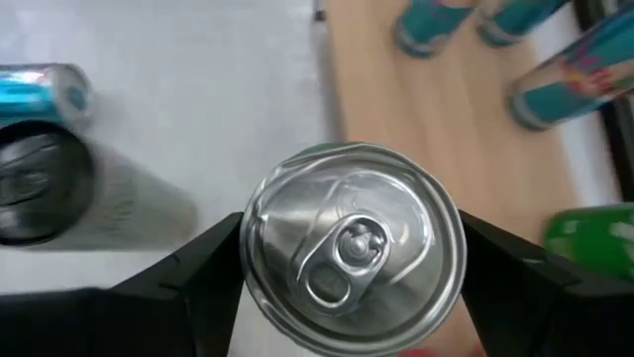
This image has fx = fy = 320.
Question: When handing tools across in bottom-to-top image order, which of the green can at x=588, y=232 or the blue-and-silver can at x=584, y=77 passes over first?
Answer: The green can

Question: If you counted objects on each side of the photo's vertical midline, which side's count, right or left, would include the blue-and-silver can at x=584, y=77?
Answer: Right

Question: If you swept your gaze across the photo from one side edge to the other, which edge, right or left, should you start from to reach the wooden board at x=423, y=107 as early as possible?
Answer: Right

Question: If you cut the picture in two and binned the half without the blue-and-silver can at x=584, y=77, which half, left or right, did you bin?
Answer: Left

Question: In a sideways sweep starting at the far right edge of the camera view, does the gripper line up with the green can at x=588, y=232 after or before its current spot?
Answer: Before

